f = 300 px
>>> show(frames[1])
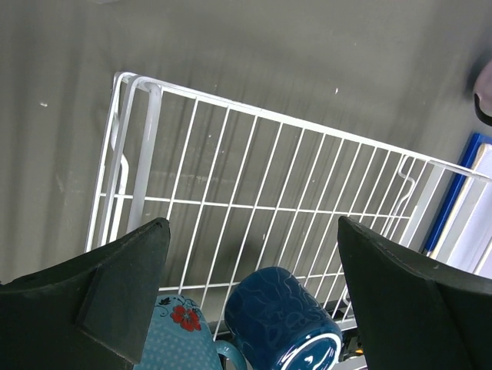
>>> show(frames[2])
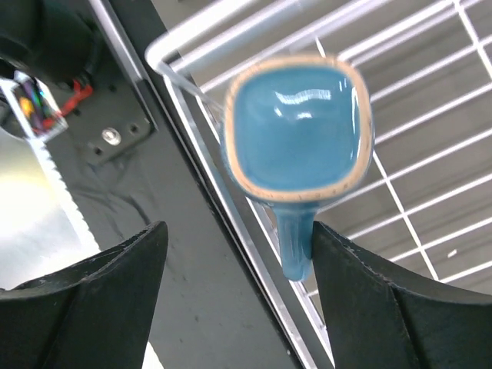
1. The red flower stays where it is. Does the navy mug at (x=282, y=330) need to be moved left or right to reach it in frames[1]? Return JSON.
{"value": "left"}
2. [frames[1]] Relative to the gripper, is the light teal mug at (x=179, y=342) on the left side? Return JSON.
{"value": true}
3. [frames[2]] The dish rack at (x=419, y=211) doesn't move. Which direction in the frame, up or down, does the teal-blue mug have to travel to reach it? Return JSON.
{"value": "down"}
